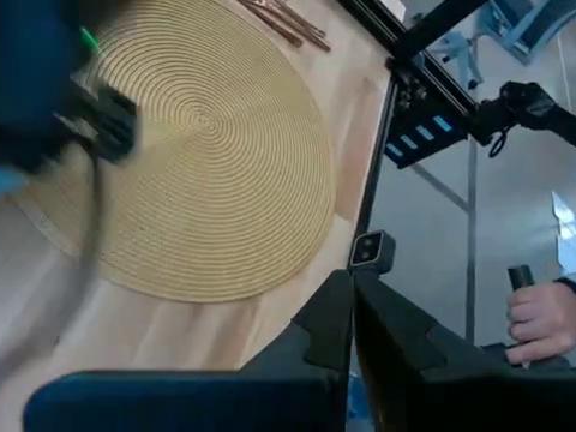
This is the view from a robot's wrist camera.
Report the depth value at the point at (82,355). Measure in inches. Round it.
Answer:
12
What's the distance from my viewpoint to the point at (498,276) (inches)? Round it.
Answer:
87
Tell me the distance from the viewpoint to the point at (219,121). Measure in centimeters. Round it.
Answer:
43
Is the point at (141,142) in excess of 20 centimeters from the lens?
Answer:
yes
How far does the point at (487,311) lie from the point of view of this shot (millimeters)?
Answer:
2038
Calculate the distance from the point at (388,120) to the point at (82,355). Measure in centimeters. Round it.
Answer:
53
